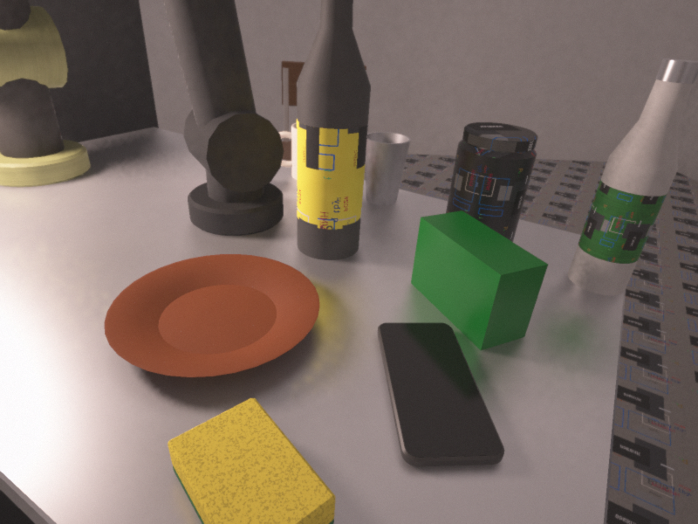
**I want to know how far the bottle at pixel (x=633, y=186) is from the sponge at pixel (x=248, y=472).**
Roughly 0.419 m.

**Let me know the depth of the sponge at pixel (x=248, y=472).**
It's about 0.248 m away.

**Estimate how far from the lens the jar at pixel (x=493, y=174) is.**
Around 0.476 m.

**How far is the bottle at pixel (x=633, y=186) from where the picture was taken?**
Around 0.424 m.

**Please report the distance between the lens and the plate at pixel (x=211, y=315).**
0.405 m or so.

**I wonder if the point at (x=190, y=444) is further away from the camera than the point at (x=215, y=137).**
No.

**the depth at the point at (x=185, y=300)?**
The camera is 0.422 m from the point at (x=185, y=300).

**Is the camera more than 1 m away from the point at (x=10, y=205)?**
No.

